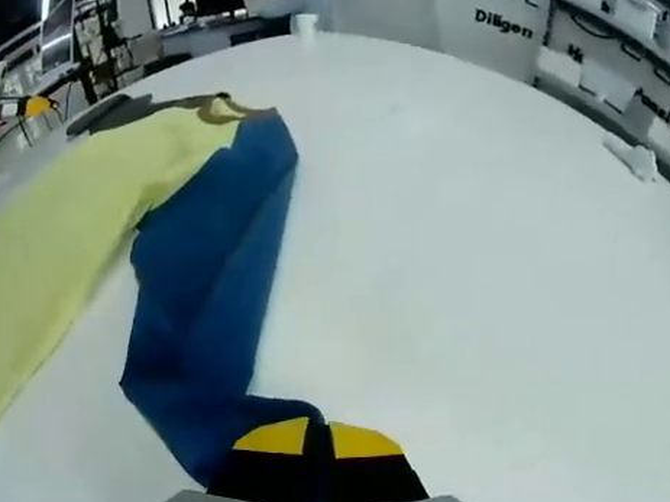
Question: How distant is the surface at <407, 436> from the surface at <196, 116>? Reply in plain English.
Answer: Measured point to point, the surface at <196, 116> and the surface at <407, 436> are 40.1 centimeters apart.

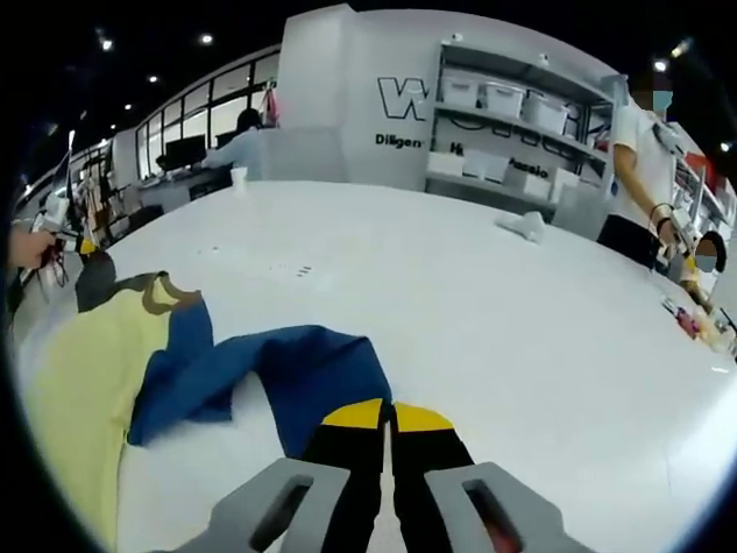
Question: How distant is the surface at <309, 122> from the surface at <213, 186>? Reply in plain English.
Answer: Measured point to point, the surface at <213, 186> and the surface at <309, 122> are 113.6 centimeters apart.

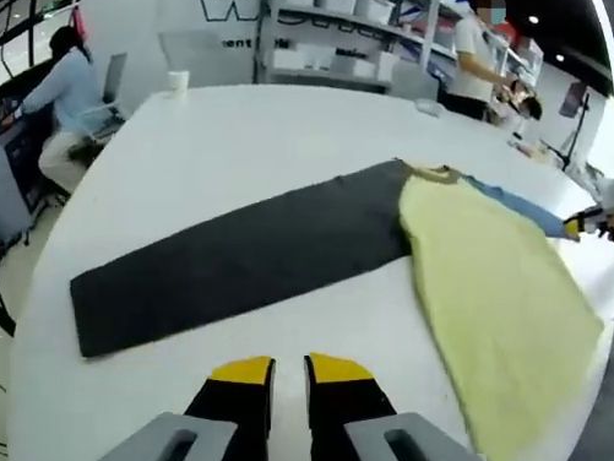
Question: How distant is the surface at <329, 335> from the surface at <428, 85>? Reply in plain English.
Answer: Measured point to point, the surface at <428, 85> and the surface at <329, 335> are 239.9 centimeters apart.

